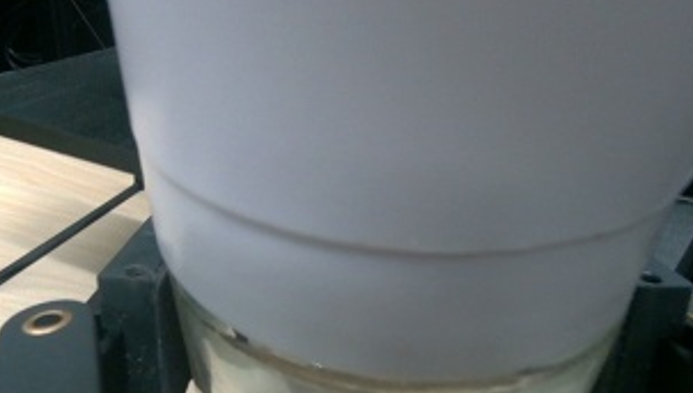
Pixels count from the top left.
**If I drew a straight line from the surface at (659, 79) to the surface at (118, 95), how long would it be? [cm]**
About 33.2 centimeters.

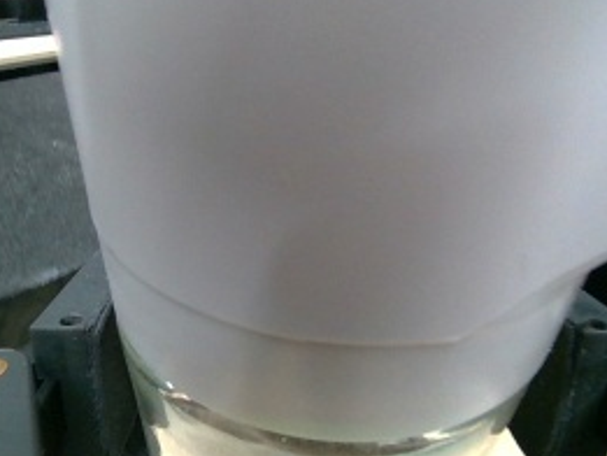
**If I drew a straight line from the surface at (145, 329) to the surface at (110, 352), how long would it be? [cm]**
About 1.5 centimeters.

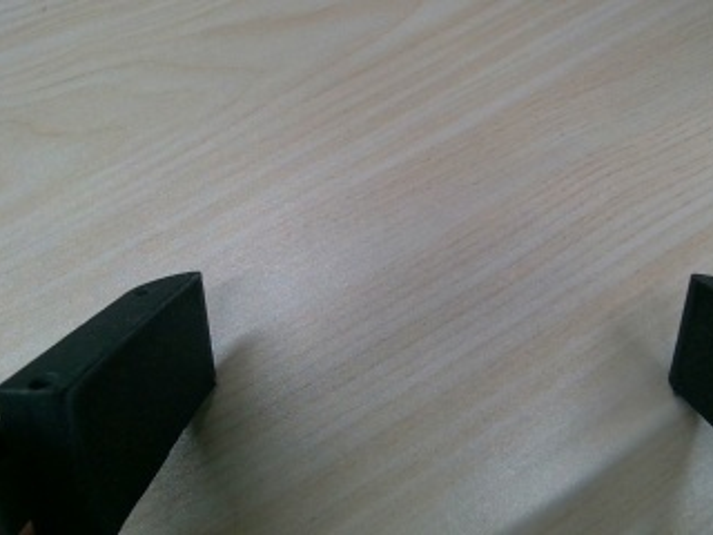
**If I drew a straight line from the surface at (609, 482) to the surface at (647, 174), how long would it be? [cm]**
About 10.3 centimeters.

